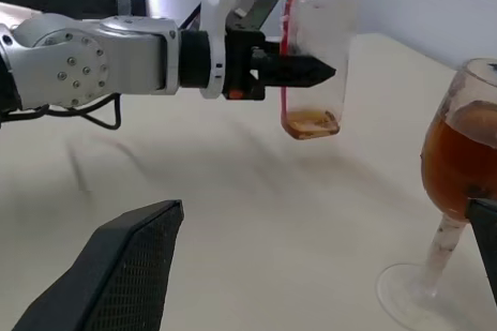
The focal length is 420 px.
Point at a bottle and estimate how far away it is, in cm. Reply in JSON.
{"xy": [317, 15], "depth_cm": 34.1}
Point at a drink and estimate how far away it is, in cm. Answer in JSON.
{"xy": [484, 152], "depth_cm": 21.5}
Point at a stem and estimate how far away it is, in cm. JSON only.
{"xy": [449, 232], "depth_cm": 26.8}
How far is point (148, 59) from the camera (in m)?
0.313
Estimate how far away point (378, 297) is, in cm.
30.4
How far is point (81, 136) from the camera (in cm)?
43.1
